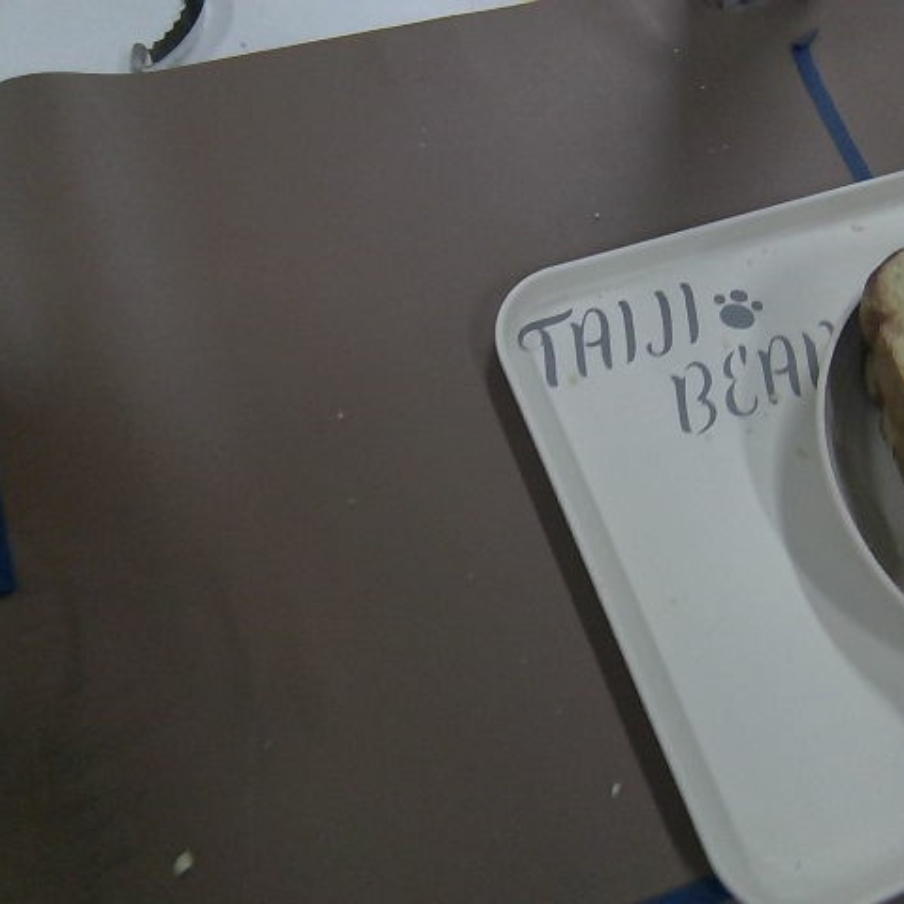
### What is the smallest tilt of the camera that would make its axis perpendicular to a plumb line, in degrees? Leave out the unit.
69

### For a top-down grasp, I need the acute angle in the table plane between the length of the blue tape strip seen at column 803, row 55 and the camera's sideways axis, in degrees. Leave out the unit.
80

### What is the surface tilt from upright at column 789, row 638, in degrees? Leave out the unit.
89

